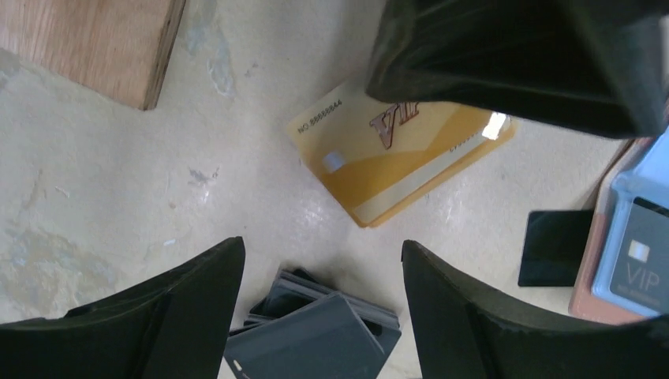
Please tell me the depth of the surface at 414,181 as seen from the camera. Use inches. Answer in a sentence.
Along the camera's viewing axis, the surface at 414,181 is 6.6 inches out.
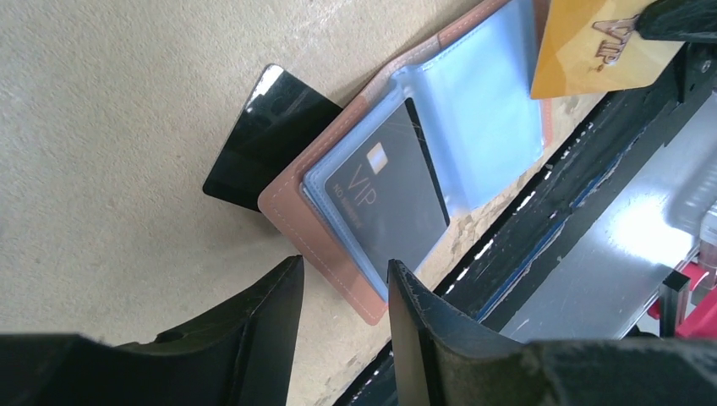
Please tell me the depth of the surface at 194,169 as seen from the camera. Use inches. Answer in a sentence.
Along the camera's viewing axis, the surface at 194,169 is 5.1 inches out.
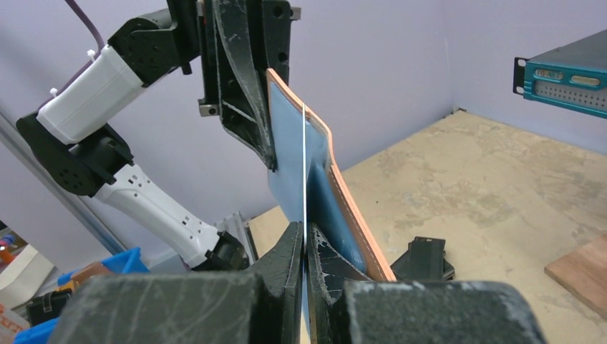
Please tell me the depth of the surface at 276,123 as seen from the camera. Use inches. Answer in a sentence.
Along the camera's viewing axis, the surface at 276,123 is 7.8 inches out.
